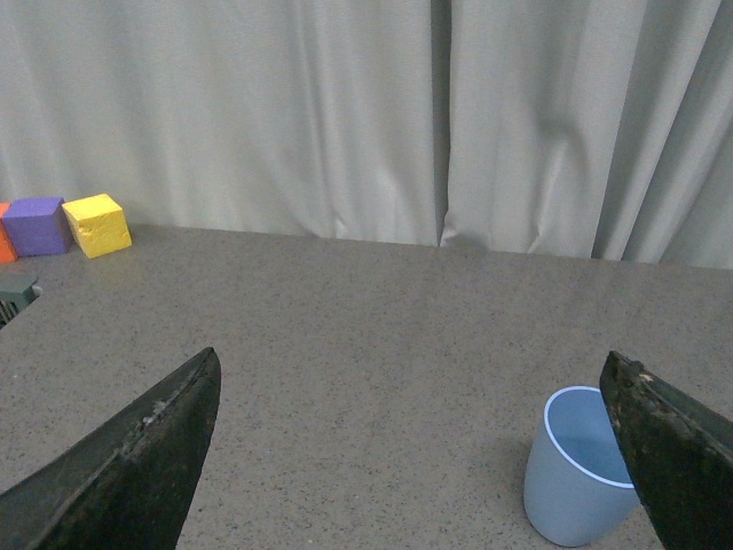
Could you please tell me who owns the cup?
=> The photo can't show that.
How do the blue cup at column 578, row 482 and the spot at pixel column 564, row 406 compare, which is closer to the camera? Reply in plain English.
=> Between the blue cup at column 578, row 482 and the spot at pixel column 564, row 406, the one closer to the camera is the blue cup at column 578, row 482.
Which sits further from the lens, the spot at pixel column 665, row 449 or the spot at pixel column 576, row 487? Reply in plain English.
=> Between the spot at pixel column 665, row 449 and the spot at pixel column 576, row 487, the one that lies farther from the camera is the spot at pixel column 576, row 487.
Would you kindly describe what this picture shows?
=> Two dark gripper fingers reach over a speckled grey surface with a light blue cup at the right, some colourful blocks at the far left, and a pale curtain behind.
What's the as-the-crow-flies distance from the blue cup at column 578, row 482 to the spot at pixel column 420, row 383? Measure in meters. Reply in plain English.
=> From the blue cup at column 578, row 482 to the spot at pixel column 420, row 383 it is 0.196 metres.
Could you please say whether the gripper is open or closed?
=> It is open.
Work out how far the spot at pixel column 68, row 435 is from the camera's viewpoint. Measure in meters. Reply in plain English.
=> The spot at pixel column 68, row 435 is at a depth of 0.383 metres.
